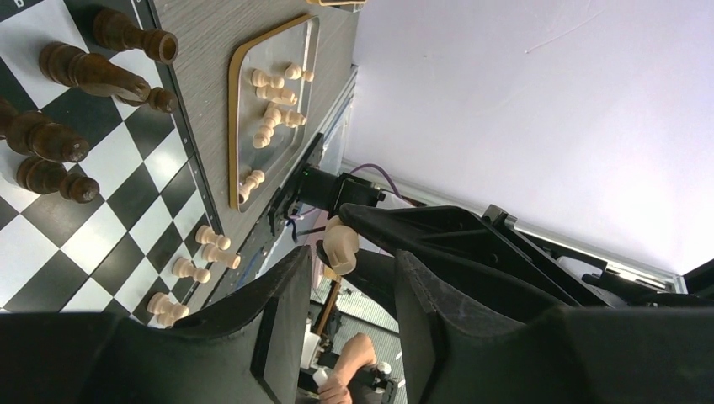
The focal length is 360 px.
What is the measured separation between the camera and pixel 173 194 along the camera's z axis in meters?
0.257

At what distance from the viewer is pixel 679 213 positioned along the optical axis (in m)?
0.797

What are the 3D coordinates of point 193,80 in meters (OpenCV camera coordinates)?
(-0.118, -0.088, 0.260)

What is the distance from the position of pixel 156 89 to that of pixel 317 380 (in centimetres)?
93.0

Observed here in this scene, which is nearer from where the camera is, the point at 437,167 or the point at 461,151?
the point at 461,151

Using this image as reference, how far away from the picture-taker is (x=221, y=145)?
1.093 feet

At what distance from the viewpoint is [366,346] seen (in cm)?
109.8

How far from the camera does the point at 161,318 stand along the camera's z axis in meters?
0.294

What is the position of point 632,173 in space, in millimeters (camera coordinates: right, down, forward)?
(580, -61, 758)

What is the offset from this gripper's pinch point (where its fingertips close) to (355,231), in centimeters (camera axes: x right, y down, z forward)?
(0.3, -0.5, 2.3)

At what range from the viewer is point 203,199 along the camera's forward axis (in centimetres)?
30.1

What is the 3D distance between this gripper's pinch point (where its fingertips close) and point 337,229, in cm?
2.2

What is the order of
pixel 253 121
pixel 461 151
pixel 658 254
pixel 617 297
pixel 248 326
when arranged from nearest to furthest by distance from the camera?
pixel 248 326 → pixel 617 297 → pixel 253 121 → pixel 461 151 → pixel 658 254

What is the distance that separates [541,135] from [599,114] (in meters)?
0.106

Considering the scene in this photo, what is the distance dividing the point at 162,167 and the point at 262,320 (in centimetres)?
19.8

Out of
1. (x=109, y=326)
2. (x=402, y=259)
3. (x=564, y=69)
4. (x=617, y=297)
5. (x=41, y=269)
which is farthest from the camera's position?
(x=564, y=69)

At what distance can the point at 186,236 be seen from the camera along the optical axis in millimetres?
294

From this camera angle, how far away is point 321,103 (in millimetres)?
608

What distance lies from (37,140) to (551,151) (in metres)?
0.845

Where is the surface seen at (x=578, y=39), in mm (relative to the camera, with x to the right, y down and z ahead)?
(370, -272, 602)

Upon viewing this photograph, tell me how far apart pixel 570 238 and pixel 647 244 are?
0.166 m

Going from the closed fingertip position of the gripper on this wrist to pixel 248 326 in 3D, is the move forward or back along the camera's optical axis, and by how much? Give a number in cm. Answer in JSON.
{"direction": "back", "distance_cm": 8.5}

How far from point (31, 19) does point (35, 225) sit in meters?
0.085

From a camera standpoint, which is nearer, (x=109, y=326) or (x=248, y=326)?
(x=109, y=326)

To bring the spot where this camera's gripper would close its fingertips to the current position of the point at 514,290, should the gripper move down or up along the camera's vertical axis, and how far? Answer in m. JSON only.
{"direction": "down", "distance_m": 0.019}

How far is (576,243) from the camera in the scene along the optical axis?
0.957 meters

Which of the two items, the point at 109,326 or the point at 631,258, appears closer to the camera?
the point at 109,326
